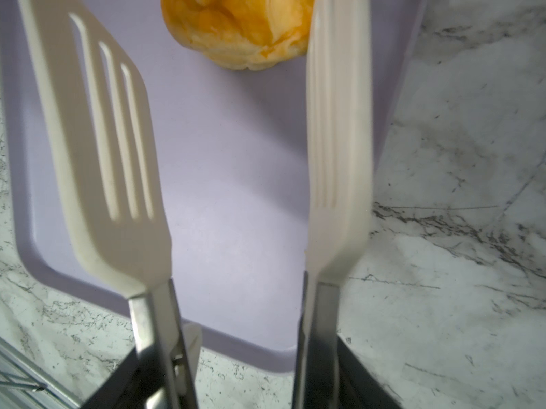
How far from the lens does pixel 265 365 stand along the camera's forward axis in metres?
0.176

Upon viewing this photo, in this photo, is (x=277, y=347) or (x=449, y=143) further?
(x=277, y=347)

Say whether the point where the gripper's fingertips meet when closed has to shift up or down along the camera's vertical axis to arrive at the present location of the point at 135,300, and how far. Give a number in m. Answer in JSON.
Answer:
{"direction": "up", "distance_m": 0.022}

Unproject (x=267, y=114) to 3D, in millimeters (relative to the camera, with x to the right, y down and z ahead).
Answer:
(-4, -53, 141)

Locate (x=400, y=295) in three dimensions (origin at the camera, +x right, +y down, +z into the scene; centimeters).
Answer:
(8.0, 5.5, 16.3)

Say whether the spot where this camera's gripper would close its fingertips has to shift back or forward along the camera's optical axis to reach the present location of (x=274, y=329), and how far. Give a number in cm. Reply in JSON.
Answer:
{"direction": "forward", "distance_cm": 8.0}

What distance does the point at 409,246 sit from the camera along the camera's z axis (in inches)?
6.09

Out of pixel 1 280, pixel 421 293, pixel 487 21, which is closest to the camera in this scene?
pixel 487 21

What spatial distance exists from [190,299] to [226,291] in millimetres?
32

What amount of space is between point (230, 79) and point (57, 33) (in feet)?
0.317

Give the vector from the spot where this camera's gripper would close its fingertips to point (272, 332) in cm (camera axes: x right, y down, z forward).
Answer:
(1.2, 4.2, 8.1)

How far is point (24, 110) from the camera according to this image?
0.525 feet

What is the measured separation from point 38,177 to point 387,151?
0.886 ft

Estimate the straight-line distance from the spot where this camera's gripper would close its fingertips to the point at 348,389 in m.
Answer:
0.047

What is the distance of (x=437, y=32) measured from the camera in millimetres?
128

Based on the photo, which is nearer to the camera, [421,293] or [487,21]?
[487,21]

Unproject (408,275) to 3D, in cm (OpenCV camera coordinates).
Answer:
(8.3, 4.1, 15.9)

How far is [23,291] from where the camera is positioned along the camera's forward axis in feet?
0.678

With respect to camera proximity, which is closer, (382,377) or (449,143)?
(449,143)

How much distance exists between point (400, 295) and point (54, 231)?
10.98 inches

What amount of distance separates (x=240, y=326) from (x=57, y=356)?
0.711 ft

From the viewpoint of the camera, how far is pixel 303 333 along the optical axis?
0.066 metres

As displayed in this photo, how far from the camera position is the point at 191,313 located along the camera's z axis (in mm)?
182

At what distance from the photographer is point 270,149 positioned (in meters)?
0.146

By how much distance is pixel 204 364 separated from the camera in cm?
19.6

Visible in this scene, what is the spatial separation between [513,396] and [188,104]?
270 mm

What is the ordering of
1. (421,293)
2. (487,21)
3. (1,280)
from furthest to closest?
1. (1,280)
2. (421,293)
3. (487,21)
